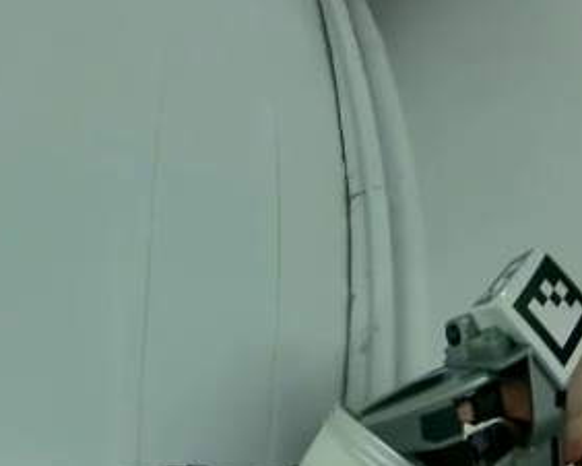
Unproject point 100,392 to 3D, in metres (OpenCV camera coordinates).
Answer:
(-0.239, 0.200, 0.309)

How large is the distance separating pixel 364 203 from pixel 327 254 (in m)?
0.17

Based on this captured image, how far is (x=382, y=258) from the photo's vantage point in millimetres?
743

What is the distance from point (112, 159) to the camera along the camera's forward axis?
41.5cm

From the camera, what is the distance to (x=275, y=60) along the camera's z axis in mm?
814

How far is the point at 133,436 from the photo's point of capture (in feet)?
1.05

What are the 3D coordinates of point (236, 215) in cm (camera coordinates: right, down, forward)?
(-9.6, -3.3, 56.9)

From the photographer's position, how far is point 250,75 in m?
0.72

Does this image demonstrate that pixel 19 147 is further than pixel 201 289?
No

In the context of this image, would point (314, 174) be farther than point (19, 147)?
Yes

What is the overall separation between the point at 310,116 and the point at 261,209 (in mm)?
366

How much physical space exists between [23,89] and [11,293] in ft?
0.98

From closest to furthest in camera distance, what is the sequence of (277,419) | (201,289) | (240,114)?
(201,289) → (277,419) → (240,114)

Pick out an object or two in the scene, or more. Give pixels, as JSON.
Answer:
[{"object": "cup", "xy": [366, 454]}]

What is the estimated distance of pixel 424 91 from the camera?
1.12m

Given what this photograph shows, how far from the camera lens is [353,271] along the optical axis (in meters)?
0.80

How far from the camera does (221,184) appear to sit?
0.56m

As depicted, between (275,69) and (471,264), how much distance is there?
715mm
